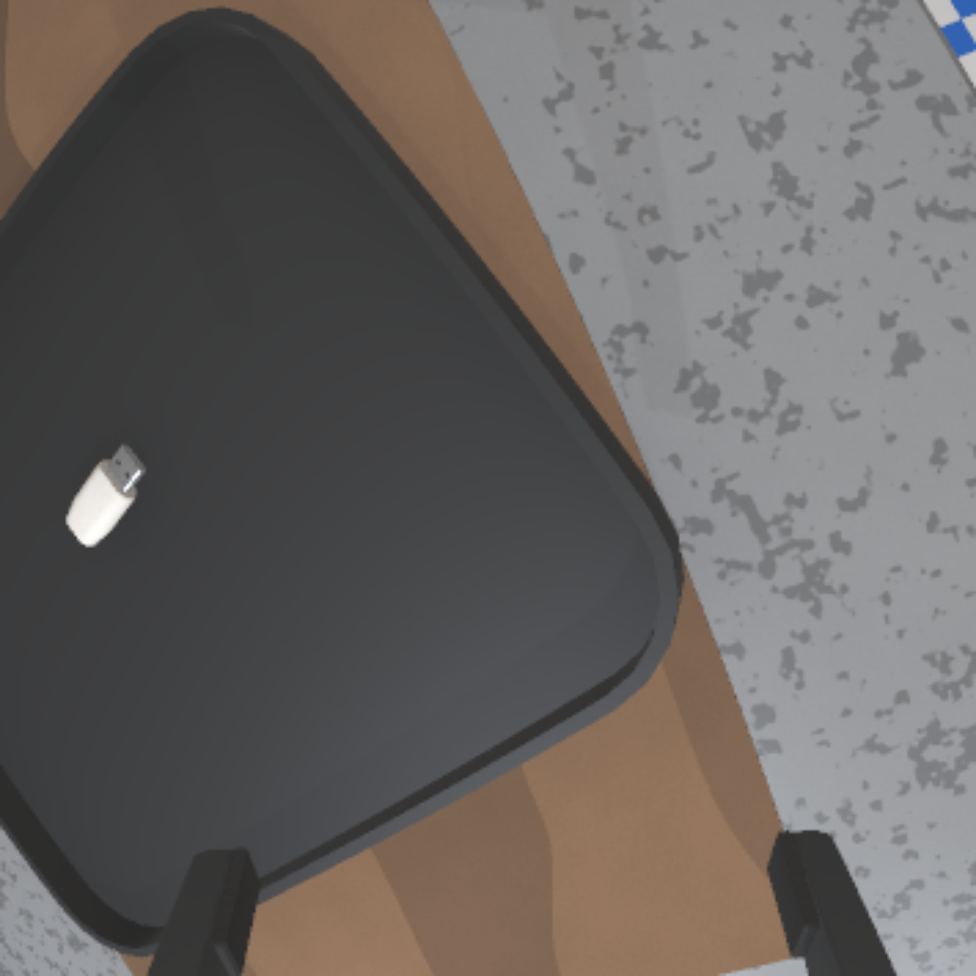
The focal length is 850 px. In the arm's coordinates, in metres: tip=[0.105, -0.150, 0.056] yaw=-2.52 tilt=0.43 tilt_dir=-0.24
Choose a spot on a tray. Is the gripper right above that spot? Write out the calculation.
Tray: pixel (281, 512)
Spot straight below the gripper: (584, 716)
Error right in the image ≈ -0.064 m
Error up in the image ≈ 0.033 m
Image right, in the arm's axes = (cos(yaw), sin(yaw)) = (cos(-2.52), sin(-2.52)) = (-0.813, -0.582)
Image up, in the arm's axes = (-sin(yaw), cos(yaw)) = (0.582, -0.813)
Move = error right * image right + error up * image up = -0.064 * (-0.813, -0.582) + 0.033 * (0.582, -0.813) = (0.071, 0.010) m
Target = tip + move = (0.105, -0.150) + (0.071, 0.010) = (0.176, -0.140) m
Length of the move = sqrt(0.071^2 + 0.010^2) = 0.072 m
Lined up (within 0.02 m)? 0.072 >= 0.02, so no
